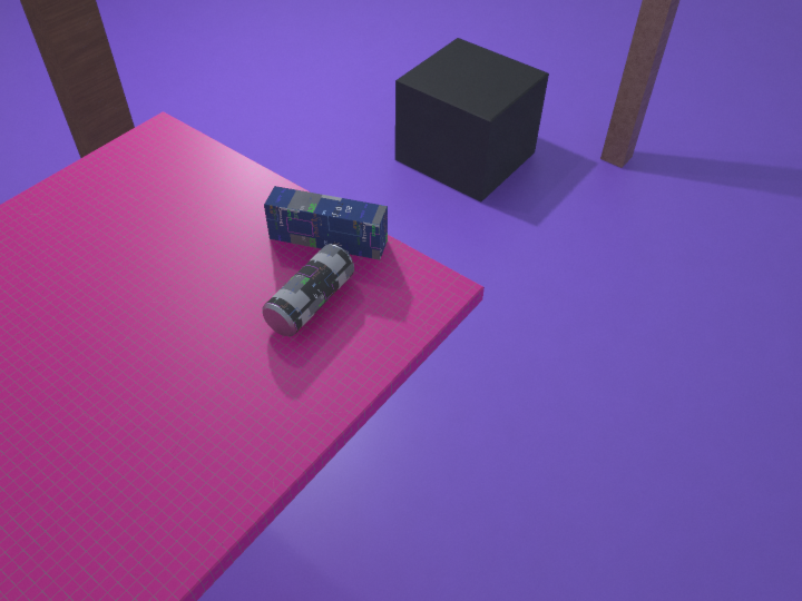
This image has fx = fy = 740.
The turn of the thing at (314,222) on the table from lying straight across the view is 14 degrees.
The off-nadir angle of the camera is 42 degrees.
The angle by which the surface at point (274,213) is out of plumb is 0 degrees.
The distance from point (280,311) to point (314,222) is 16.3 cm.
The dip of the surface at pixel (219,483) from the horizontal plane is 0 degrees.
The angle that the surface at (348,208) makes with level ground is 0 degrees.
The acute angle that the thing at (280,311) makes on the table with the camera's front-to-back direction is 32 degrees.
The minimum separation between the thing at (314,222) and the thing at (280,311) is 2.9 cm.
